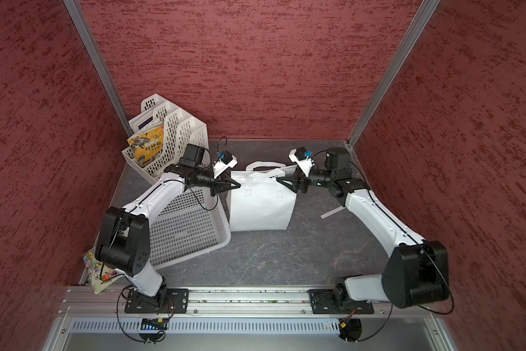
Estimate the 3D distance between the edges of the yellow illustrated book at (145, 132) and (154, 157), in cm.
13.5
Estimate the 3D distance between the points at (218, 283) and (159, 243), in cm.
27.1
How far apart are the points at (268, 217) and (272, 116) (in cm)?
54.4
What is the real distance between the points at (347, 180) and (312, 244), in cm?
36.5
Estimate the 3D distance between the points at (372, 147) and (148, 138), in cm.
104.7
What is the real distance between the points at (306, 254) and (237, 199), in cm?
34.5
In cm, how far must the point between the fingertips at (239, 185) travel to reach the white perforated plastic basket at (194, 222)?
27.7
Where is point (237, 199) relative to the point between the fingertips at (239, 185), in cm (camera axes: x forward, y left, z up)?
1.1, 0.6, -5.0
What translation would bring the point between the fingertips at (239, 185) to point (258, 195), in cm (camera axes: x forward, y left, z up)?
0.8, -6.8, -3.4
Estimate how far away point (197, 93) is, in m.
1.05
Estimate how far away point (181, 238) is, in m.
0.89
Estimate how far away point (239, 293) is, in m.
0.78
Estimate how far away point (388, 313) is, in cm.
71.1
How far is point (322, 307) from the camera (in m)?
0.74
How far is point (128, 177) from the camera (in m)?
1.09
